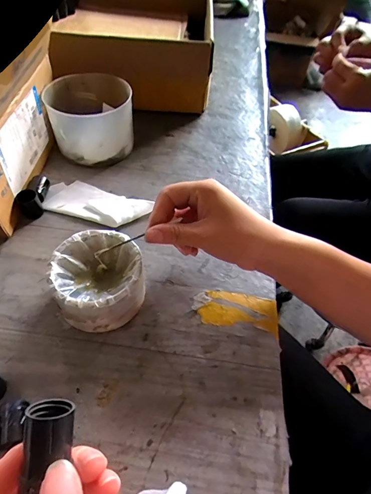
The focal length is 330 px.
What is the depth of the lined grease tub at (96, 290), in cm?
31.6
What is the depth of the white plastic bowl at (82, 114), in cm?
46.6
